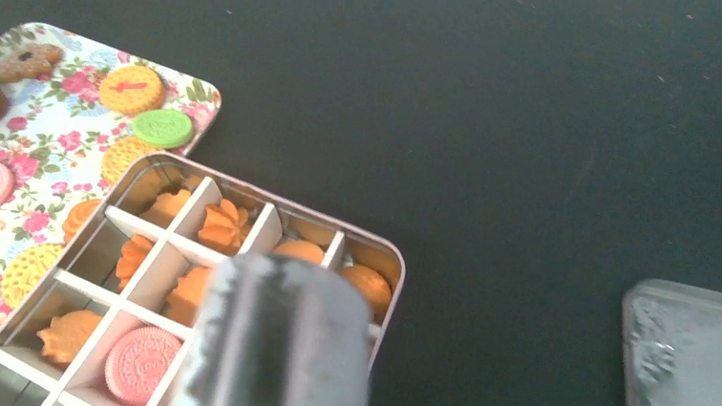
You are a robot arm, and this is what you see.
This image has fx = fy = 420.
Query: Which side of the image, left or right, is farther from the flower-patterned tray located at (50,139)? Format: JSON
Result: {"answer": "right"}
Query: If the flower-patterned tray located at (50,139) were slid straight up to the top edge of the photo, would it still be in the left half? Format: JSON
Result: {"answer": "yes"}
